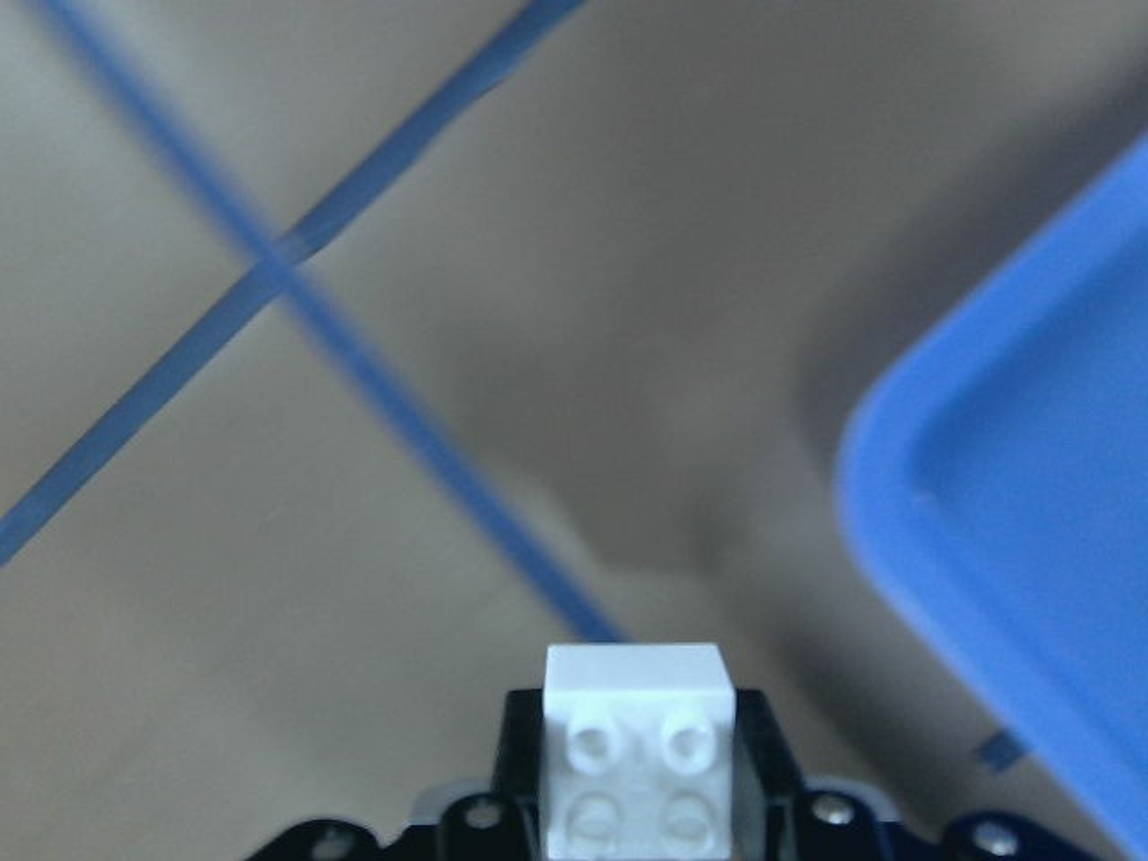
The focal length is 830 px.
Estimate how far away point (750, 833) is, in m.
0.130
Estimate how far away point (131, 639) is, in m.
0.240
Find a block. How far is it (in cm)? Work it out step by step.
Location: (639, 716)
Opposite edges: (544, 752), (730, 752)
Size in the image = 730 - 544 = 186 px
Actual size ≈ 3.1 cm
Distance from the camera = focal length · actual size / size in the image = 830 · 3.1 / 186 = 13.8 cm
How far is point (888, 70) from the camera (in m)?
0.208
